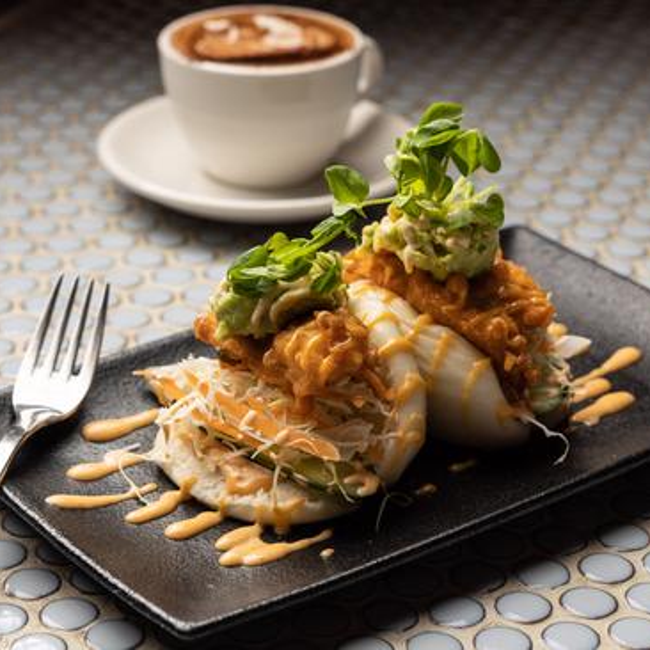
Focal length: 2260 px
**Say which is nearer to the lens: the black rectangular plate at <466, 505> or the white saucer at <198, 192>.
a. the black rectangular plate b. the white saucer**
a

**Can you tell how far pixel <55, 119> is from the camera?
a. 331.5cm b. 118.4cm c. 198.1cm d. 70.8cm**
b

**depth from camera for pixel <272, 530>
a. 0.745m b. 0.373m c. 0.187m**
a

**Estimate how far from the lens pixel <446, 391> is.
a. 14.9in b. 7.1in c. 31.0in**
c

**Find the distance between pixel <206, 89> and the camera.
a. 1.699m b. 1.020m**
b

